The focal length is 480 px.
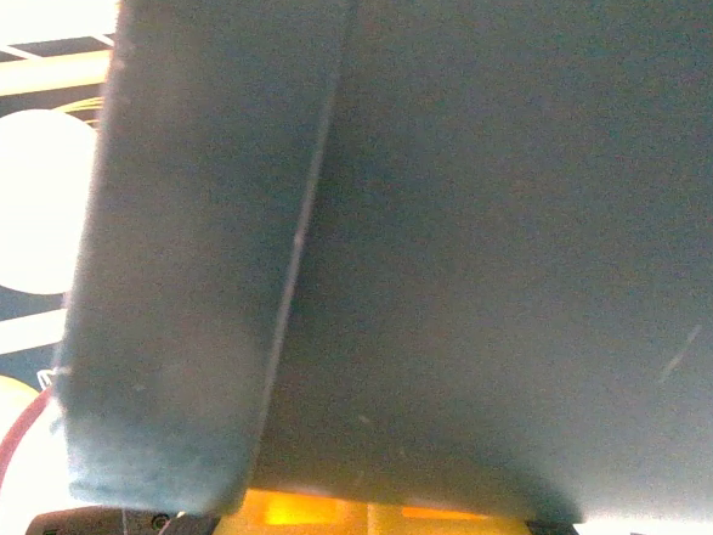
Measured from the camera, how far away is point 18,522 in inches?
21.46

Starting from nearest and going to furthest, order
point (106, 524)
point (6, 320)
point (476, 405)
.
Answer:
point (476, 405) < point (106, 524) < point (6, 320)

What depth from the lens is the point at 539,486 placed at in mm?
61

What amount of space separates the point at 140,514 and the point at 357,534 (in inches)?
5.19

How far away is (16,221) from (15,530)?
1.289 ft

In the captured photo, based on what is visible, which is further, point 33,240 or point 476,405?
point 33,240

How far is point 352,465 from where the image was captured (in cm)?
5.8

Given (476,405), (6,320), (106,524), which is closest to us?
(476,405)

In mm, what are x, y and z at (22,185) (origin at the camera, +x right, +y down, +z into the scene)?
(-466, -114, 664)

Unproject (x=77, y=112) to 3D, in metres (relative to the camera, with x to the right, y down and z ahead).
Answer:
(-0.396, -0.220, 0.679)

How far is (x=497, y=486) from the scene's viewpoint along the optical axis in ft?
0.198

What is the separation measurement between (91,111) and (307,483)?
768mm

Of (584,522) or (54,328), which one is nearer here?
(584,522)

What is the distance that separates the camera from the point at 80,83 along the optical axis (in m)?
0.680

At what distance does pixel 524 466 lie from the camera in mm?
60

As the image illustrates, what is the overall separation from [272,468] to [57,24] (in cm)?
81.0

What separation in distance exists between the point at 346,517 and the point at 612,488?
0.035 m

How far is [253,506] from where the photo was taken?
6.0cm

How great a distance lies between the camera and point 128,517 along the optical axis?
6.13 inches

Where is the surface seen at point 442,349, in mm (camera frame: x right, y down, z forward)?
(10, 9, 55)

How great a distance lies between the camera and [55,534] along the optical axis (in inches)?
8.23
